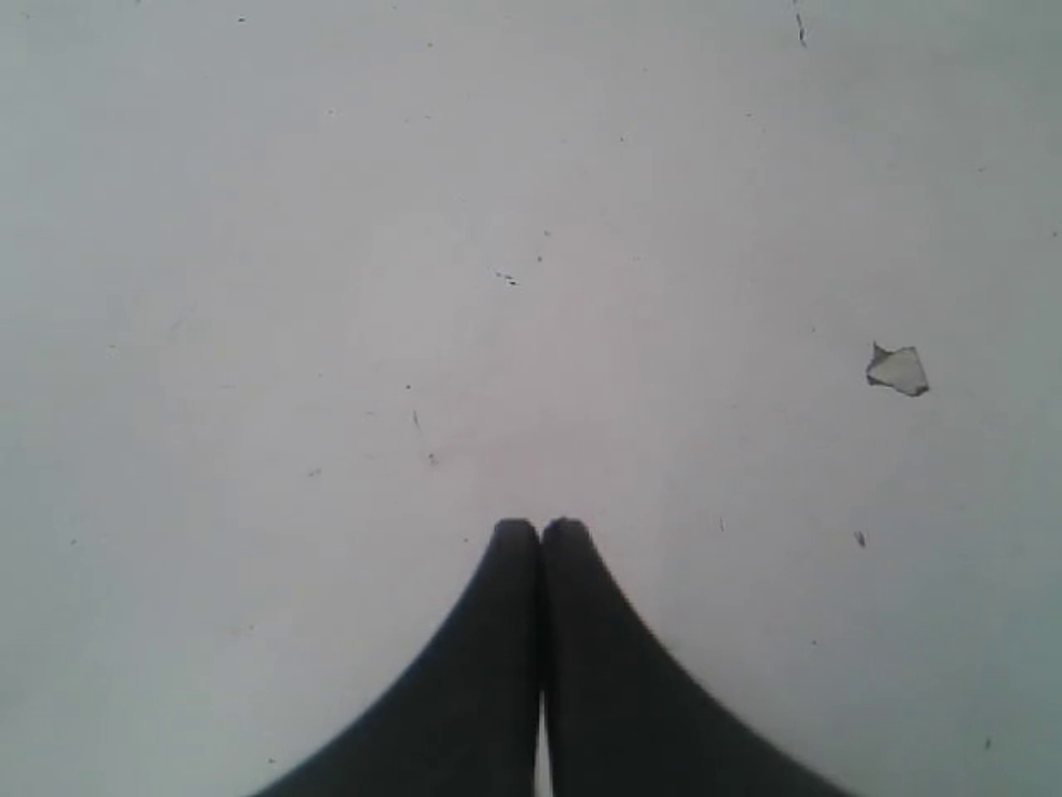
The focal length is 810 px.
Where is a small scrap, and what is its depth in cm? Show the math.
Location: (898, 369)
Endpoints: (868, 366), (924, 373)
Apparent span = sqrt((924 - 868)**2 + (373 - 366)**2) = 56 px
True span ~ 1.8 cm
Distance = focal length * true span / apparent span = 810 * 1.8 / 56 = 26.0 cm
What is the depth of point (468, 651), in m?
0.081
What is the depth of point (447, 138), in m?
0.341
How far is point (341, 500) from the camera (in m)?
0.239
